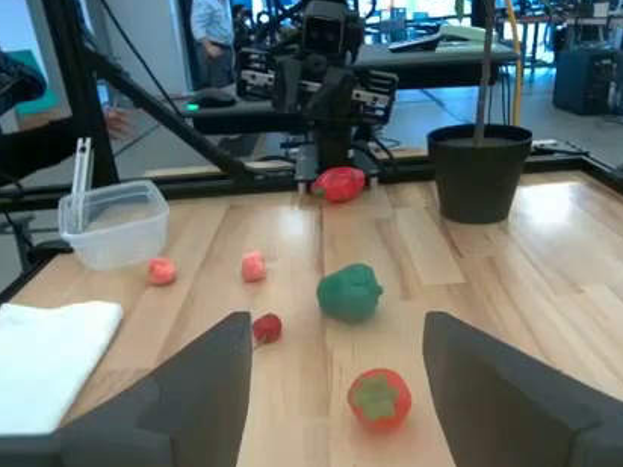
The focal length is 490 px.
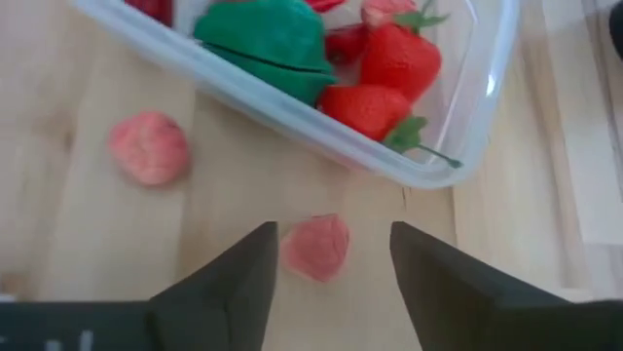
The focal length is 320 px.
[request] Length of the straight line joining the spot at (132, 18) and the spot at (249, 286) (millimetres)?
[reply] 90
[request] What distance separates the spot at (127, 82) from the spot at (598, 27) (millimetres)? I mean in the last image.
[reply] 325
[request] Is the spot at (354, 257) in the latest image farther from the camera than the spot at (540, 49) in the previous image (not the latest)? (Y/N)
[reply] N.
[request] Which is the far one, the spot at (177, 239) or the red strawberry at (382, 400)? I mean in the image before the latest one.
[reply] spot at (177, 239)
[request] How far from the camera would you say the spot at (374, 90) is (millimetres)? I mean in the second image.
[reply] 128
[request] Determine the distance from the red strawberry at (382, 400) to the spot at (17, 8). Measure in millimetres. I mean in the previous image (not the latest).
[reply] 5457
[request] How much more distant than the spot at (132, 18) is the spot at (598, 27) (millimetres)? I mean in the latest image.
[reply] 141
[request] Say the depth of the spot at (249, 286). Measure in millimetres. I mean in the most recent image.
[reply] 70
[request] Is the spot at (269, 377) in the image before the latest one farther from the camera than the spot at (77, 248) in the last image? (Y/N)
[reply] Y.
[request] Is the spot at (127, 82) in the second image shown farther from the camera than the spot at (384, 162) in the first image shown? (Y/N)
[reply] N.
